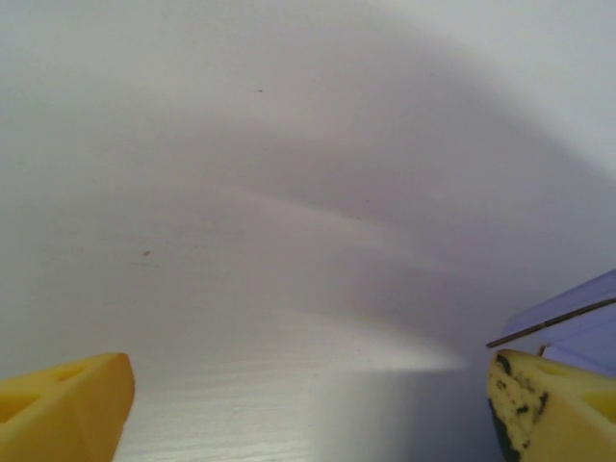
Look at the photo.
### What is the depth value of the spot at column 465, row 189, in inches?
It's about 7.8 inches away.

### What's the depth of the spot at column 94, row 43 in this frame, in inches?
Roughly 5.1 inches from the viewpoint.

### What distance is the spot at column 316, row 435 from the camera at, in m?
I'd say 0.148 meters.

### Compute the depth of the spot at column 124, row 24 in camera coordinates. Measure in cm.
Somewhere near 13.4 centimeters.

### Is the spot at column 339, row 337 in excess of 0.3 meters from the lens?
no

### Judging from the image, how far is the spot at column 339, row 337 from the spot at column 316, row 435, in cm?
Looks like 3.9 centimeters.

